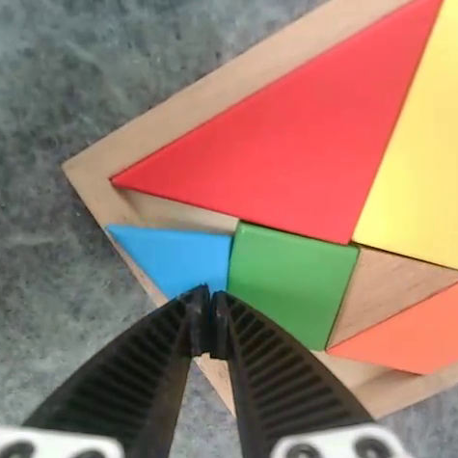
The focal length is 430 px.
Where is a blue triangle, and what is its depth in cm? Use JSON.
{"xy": [176, 255], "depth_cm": 12.0}
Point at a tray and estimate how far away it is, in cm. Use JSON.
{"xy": [88, 173], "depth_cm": 11.3}
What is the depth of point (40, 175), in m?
0.122
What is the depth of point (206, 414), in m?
0.151
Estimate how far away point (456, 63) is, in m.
0.108
